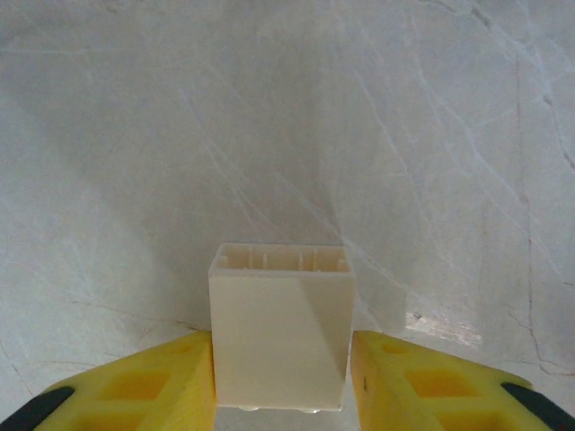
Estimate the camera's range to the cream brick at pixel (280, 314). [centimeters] approximately 7.9 cm
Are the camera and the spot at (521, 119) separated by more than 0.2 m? no
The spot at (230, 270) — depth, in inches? approximately 3.1 in
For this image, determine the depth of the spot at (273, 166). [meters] approximately 0.082 m
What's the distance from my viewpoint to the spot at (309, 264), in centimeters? approximately 8.5 cm
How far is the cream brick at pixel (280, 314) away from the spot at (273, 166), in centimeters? approximately 3.4 cm
